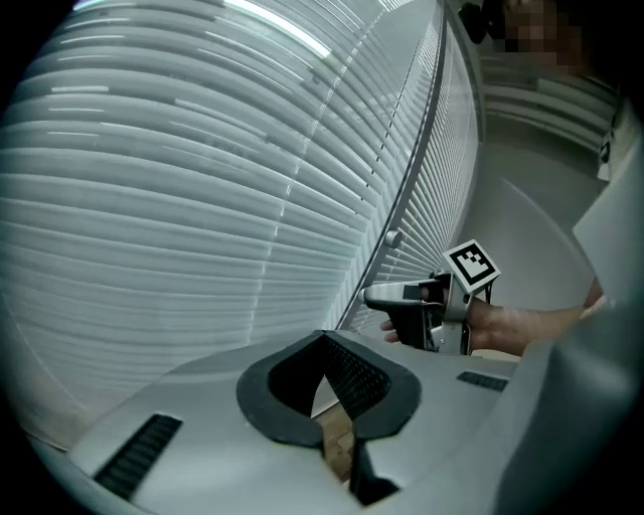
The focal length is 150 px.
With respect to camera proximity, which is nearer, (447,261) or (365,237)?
(447,261)

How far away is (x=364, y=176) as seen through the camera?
20.6cm

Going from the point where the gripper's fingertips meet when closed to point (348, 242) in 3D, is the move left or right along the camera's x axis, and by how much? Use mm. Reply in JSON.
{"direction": "right", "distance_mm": 36}

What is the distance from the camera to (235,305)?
175mm

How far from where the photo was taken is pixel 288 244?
0.597ft

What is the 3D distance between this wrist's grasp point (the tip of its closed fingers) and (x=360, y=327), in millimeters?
377

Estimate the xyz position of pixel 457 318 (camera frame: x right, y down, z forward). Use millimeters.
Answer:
(176, 80, 151)

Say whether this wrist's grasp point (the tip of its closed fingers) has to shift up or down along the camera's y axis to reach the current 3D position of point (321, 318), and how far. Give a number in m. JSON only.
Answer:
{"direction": "down", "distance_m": 0.069}

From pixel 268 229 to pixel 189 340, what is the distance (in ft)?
0.611

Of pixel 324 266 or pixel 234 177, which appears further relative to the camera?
pixel 324 266

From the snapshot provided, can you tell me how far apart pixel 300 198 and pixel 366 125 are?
145 millimetres

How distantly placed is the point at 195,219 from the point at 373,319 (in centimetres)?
52.5

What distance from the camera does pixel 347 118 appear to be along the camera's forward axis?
0.483 ft

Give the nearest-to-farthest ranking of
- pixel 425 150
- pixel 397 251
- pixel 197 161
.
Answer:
pixel 197 161 < pixel 425 150 < pixel 397 251

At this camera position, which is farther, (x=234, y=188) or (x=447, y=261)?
(x=447, y=261)

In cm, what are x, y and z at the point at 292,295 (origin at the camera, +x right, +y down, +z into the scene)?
(-4.4, 5.6, 21.8)

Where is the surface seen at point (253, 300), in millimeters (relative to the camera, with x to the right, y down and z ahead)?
(-90, 56, 185)

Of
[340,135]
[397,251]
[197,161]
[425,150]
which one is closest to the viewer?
[197,161]

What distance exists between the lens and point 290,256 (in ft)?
0.625

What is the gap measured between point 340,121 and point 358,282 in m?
0.248

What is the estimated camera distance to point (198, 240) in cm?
12.4

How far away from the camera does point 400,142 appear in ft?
0.700

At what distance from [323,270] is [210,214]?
0.168 m

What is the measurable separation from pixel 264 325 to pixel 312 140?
0.831 feet

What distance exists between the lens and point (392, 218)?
0.243 meters

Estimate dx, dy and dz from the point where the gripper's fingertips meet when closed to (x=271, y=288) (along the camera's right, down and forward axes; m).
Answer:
(-0.075, -0.013, 0.082)

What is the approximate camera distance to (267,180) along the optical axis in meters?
0.137
